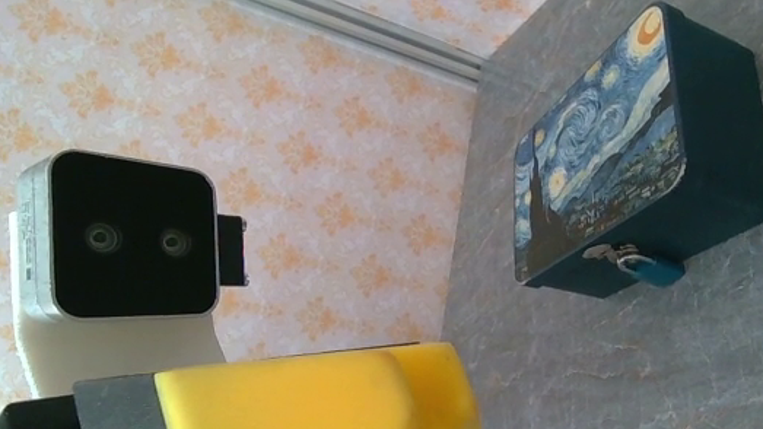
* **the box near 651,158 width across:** 18 cm
